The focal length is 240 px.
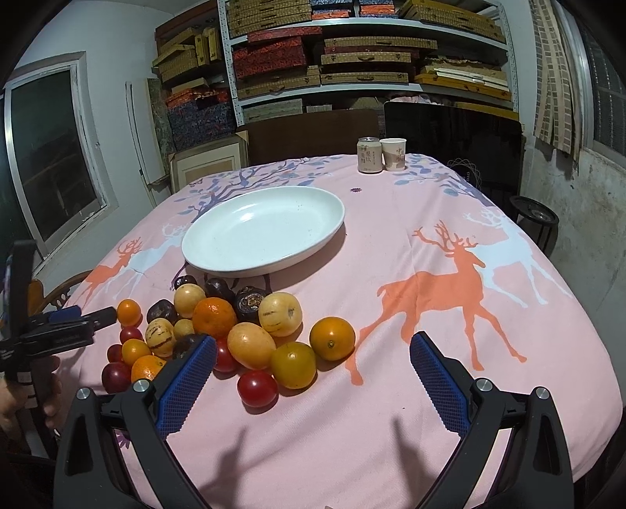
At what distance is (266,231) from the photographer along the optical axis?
0.380m

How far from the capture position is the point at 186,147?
4.926 ft

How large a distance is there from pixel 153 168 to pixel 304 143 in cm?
110.8

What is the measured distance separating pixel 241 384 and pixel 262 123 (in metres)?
1.549

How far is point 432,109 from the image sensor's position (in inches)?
41.25

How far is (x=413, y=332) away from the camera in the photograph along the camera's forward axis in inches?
8.13

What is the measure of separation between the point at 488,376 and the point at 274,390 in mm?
176

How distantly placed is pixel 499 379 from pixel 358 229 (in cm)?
28.3

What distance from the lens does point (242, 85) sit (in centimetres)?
116.2

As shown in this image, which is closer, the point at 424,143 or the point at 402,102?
the point at 402,102

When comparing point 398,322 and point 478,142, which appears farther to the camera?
point 478,142

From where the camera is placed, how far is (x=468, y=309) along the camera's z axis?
21.2 centimetres

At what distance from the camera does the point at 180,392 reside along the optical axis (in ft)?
0.227

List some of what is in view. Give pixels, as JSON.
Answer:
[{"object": "dark window", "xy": [51, 157]}, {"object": "curtain", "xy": [556, 78]}]

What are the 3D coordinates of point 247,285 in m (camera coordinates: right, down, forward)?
(-0.082, 0.022, 0.287)

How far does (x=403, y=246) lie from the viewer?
305mm

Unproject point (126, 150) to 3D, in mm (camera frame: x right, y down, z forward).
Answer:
(-1232, -764, 1076)
